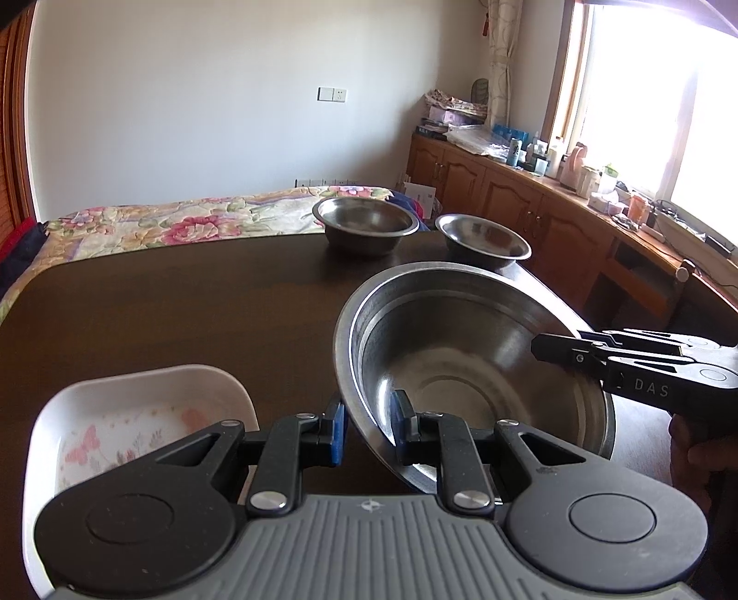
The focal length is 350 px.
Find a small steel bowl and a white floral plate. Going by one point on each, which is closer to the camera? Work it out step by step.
Small steel bowl: at (388, 221), depth ≈ 45.0 cm
White floral plate: at (96, 426), depth ≈ 15.9 cm
Depths: 15.9 < 45.0
Closer to the camera: white floral plate
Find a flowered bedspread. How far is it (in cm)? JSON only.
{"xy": [101, 230], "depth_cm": 87.5}
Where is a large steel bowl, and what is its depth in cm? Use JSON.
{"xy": [447, 334], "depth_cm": 22.7}
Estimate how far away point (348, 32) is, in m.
1.461
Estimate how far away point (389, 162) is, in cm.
211.2
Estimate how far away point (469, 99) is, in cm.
197.0
